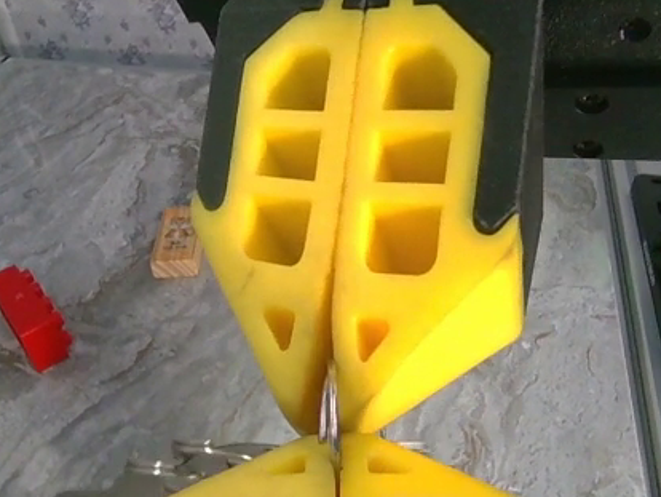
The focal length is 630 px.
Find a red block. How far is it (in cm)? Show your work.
Pixel: (35, 322)
Edge pixels: (10, 327), (51, 303)
Size in the image = √((51 - 10)² + (327 - 303)²) = 48 px
Real size ≈ 2.5 cm
Distance = focal length × real size / size in the image = 630 × 2.5 / 48 = 32.8 cm
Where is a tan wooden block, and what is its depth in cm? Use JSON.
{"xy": [178, 246], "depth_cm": 41.9}
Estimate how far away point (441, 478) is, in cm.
7.6
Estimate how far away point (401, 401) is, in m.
0.093
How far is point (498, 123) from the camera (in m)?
0.086
